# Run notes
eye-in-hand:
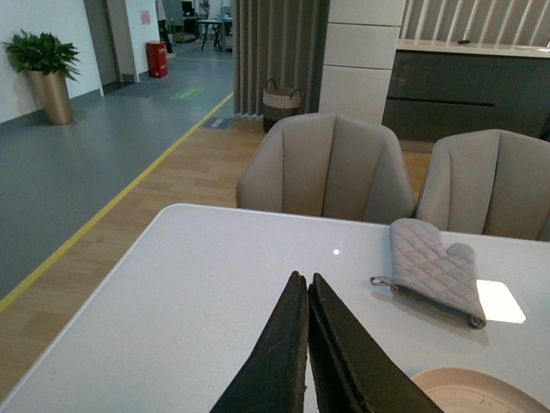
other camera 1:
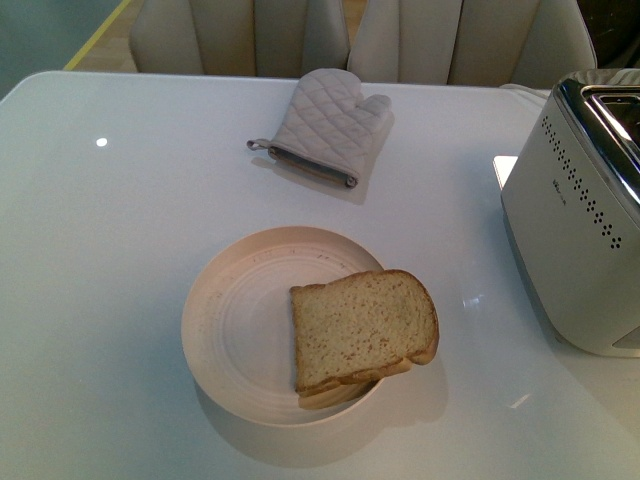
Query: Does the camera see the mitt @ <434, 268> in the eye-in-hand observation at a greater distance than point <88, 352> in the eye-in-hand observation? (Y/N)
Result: Y.
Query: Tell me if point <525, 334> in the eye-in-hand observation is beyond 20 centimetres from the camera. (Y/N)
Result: Y.
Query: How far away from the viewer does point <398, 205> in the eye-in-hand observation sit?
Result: 83.3 centimetres.
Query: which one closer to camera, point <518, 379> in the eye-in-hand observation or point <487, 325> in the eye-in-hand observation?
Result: Point <518, 379> in the eye-in-hand observation.
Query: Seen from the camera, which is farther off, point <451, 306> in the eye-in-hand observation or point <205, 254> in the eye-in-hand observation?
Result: Point <205, 254> in the eye-in-hand observation.
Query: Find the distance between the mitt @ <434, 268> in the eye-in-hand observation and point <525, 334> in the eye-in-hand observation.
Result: 15.7 centimetres.
